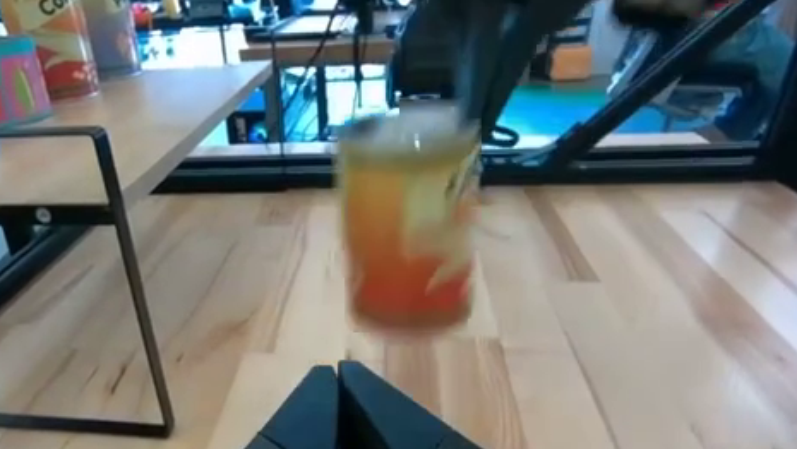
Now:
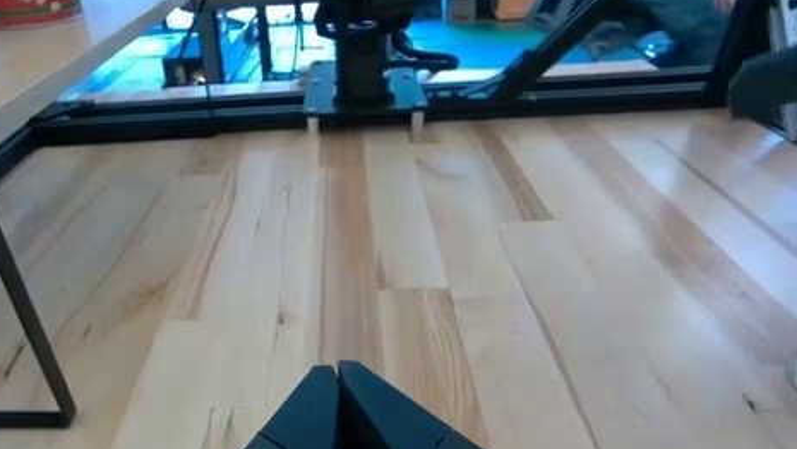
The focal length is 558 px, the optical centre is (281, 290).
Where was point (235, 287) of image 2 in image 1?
[307, 327]
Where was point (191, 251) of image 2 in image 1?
[267, 293]
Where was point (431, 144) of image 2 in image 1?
[485, 206]
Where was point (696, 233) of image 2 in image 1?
[737, 300]
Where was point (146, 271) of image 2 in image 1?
[228, 309]
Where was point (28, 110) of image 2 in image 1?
[159, 174]
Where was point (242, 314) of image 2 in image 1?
[314, 351]
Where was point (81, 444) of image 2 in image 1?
out of view
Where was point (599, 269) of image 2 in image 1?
[640, 328]
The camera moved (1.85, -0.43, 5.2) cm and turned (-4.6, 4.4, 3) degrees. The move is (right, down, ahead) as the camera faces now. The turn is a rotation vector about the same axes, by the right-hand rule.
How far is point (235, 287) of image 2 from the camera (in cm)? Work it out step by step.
In image 1: (307, 327)
Lens distortion: small
Corrected for the turn = (307, 327) rotated by (4.6, -4.4, -3) degrees = (265, 282)
Parallax in x = 265 - 235 = 30 px
Pixels from centre = 265 - 281 = -16 px
Depth = (focal length * move right - pixels from centre * move ahead) / parallax = (558 * 1.85 - (-16) * 5.2) / 30 = (1032.3 - (-83.2)) / 30 = 1115.5 / 30 = 37.2 cm
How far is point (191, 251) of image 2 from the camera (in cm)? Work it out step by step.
In image 1: (267, 293)
Lens distortion: small
Corrected for the turn = (267, 293) rotated by (4.6, -4.4, -3) degrees = (223, 250)
Parallax in x = 223 - 191 = 32 px
Pixels from centre = 223 - 281 = -58 px
Depth = (focal length * move right - pixels from centre * move ahead) / parallax = (558 * 1.85 - (-58) * 5.2) / 32 = (1032.3 - (-301.6)) / 32 = 1333.9 / 32 = 41.7 cm
